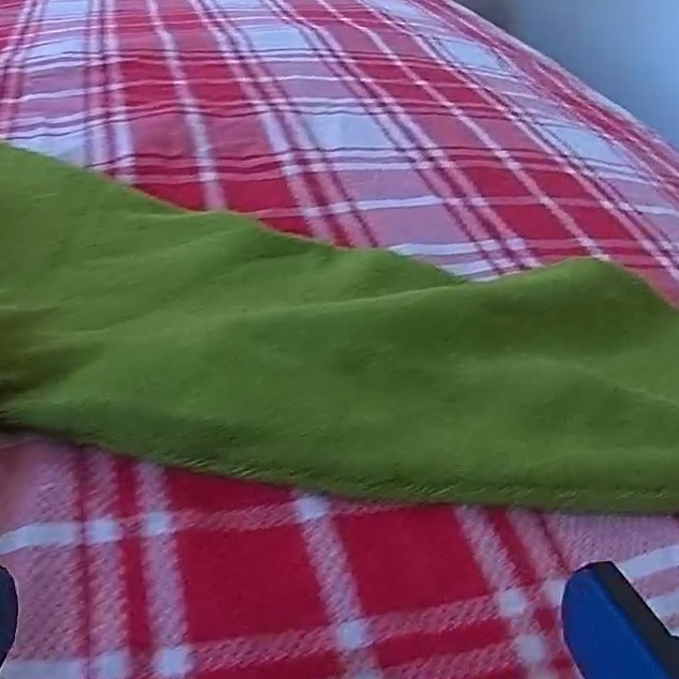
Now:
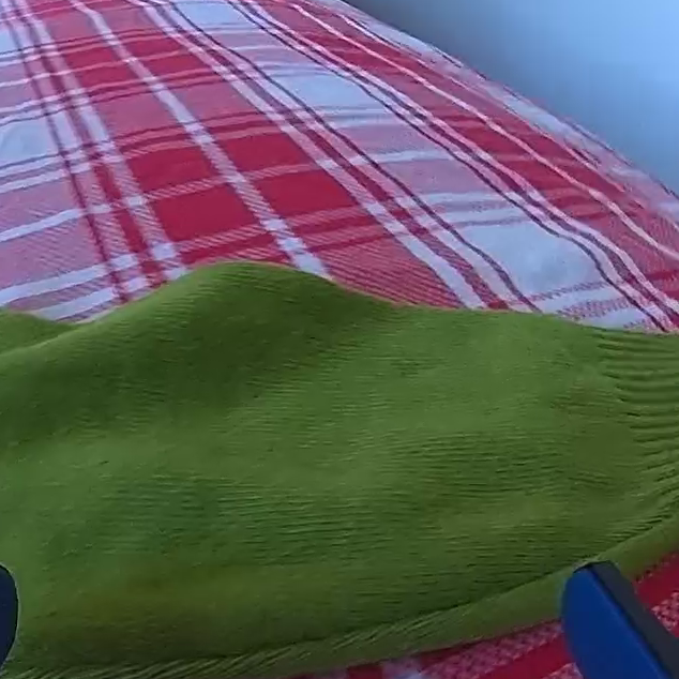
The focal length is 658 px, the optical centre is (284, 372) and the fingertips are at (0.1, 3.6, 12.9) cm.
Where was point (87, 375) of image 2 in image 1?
[523, 313]
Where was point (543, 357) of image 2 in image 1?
out of view
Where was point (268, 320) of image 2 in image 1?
[623, 302]
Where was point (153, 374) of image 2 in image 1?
[562, 321]
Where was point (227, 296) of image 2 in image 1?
[602, 280]
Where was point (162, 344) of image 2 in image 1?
[563, 303]
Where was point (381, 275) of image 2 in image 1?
[664, 292]
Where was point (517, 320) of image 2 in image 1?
out of view
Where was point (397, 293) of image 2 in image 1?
[677, 306]
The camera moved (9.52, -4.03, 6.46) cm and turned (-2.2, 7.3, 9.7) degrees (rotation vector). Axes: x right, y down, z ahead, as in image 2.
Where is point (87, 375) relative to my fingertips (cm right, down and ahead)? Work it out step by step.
Same point in image 1: (523, 313)
Lens distortion: small
Corrected for the turn = (523, 313) rotated by (2.2, -7.3, -9.7) degrees = (418, 259)
Disparity in x = 418 − 87 = 331 px
Pixels from centre = 418 − 284 = 134 px
Depth = (focal length × move right − pixels from centre × move ahead) / disparity = (658 × 9.52 − 134 × 6.46) / 331 = (6264.16 − 865.64) / 331 = 5398.52 / 331 = 16.3 cm
Right of the camera ≈ -5.1 cm
Down from the camera ≈ 0.1 cm
Offset = (right, down, depth) − fingertips = (-5.1, 0.1, 16.3) − (0.1, 3.6, 12.9) = (-5.2, -3.5, 3.4) cm
Would closing now pinch that exact spot? no
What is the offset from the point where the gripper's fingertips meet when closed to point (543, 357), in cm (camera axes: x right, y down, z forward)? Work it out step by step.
Same point in image 1: out of view, so can't triangulate
Depth by eye ≈ 17.6 cm
Right of the camera ≈ 7.3 cm
Down from the camera ≈ -0.4 cm
Offset = (right, down, depth) − fingertips = (7.3, -0.4, 17.6) − (0.1, 3.6, 12.9) = (7.2, -4.0, 4.7) cm
Would closing now pinch that exact spot? no
